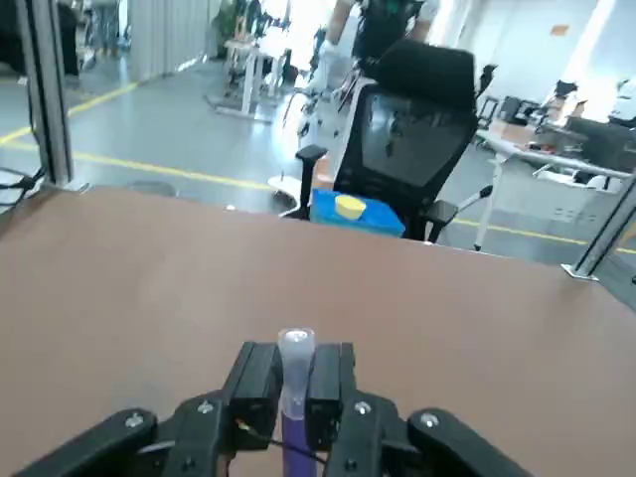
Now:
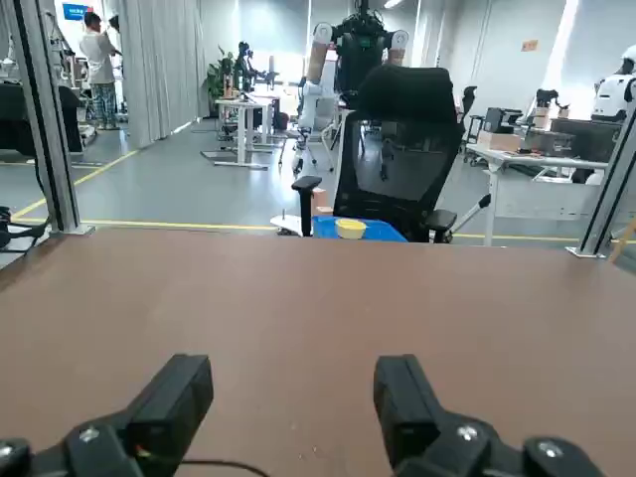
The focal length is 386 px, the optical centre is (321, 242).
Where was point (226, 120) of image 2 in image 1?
[233, 65]
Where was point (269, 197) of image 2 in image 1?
[270, 154]
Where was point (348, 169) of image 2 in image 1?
[355, 145]
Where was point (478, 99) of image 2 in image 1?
[496, 79]
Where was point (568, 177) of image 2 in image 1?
[572, 175]
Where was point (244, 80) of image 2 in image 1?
[258, 24]
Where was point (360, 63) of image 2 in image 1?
[383, 30]
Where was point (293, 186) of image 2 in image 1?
[297, 155]
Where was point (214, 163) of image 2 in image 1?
[216, 110]
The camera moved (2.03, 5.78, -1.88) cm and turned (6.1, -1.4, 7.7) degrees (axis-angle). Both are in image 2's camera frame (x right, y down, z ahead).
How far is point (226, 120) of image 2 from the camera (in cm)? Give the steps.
Match in image 1: (233, 65)
Lens distortion: small
Corrected for the turn = (233, 65) rotated by (-6.1, 1.4, -7.7) degrees = (227, 125)
Disparity in y = 125 - 120 = 5 px, too small to triangulate
Depth by eye ≈ 523.8 cm
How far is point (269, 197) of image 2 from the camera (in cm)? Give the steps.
Match in image 1: (270, 154)
Lens distortion: small
Corrected for the turn = (270, 154) rotated by (-6.1, 1.4, -7.7) degrees = (272, 203)
Disparity in y = 203 - 197 = 6 px, too small to triangulate
Depth by eye ≈ 353.3 cm
